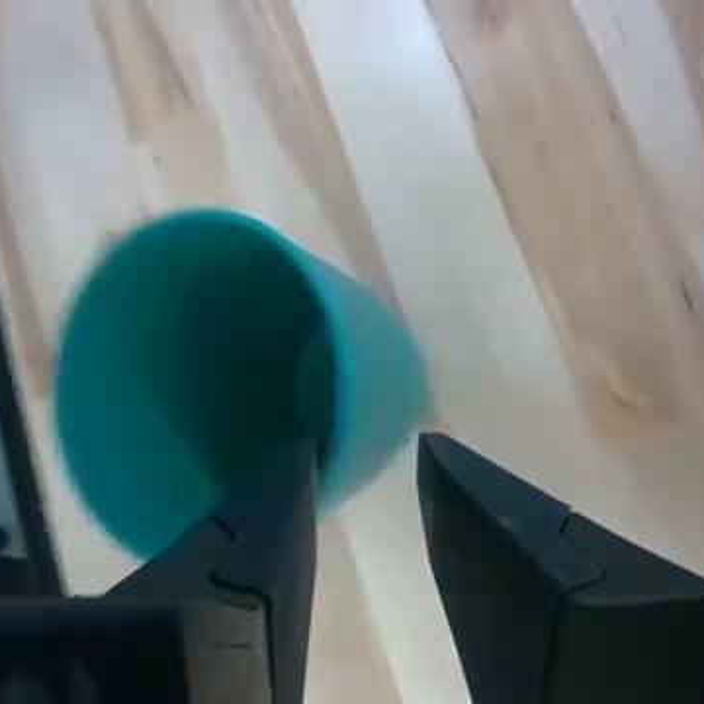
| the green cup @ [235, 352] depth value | 20.6 cm |
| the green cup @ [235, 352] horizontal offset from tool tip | 3.8 cm left |
